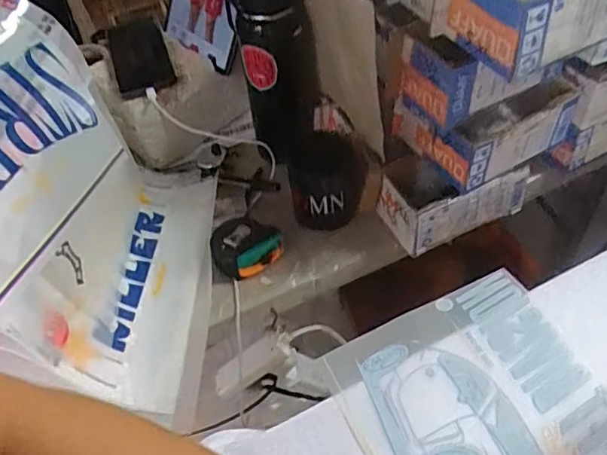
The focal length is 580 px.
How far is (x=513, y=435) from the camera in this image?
423 millimetres

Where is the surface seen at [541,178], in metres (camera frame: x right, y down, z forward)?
(0.307, -0.064, 0.753)

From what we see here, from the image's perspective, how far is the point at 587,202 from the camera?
1.058 metres

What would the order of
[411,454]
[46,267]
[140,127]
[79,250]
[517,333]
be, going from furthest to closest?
1. [140,127]
2. [79,250]
3. [46,267]
4. [517,333]
5. [411,454]

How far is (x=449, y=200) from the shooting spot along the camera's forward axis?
0.650 metres

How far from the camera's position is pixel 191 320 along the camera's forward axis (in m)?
0.640

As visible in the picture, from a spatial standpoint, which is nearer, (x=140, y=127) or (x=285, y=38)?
(x=285, y=38)

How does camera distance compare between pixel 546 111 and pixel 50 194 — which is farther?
pixel 546 111

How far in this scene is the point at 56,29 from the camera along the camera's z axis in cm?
67.1

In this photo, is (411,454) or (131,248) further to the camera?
(131,248)

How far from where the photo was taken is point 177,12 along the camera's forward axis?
840 mm

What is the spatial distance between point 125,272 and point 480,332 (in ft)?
1.325

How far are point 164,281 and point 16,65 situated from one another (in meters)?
0.274

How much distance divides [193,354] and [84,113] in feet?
0.966

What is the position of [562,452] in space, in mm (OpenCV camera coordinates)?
(183, 159, 413)

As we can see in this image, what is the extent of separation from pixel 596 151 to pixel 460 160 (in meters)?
0.234

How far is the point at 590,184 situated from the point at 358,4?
655mm

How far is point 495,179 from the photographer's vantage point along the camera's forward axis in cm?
66.1

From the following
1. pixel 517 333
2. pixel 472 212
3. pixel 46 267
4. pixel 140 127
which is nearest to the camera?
pixel 517 333

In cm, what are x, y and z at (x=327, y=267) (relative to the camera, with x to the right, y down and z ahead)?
(2.9, 4.8, 71.1)

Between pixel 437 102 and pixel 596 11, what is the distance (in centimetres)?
15.3

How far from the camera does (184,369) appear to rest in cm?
61.6

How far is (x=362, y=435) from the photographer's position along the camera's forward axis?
1.409 ft
